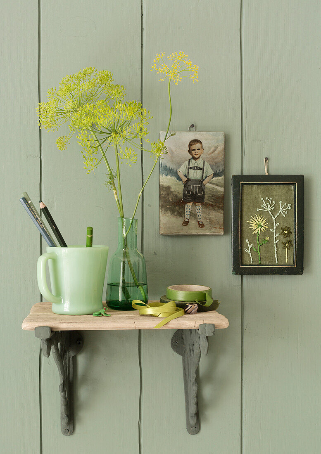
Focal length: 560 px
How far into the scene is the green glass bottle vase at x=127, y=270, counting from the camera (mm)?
around 772 mm
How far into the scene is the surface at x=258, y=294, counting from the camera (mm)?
around 859 mm
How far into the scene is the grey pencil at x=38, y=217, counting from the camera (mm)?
around 752 mm
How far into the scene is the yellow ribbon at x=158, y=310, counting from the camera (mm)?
around 733 mm
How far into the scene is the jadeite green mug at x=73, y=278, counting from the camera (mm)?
around 741 mm
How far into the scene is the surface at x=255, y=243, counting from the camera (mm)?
around 848 mm
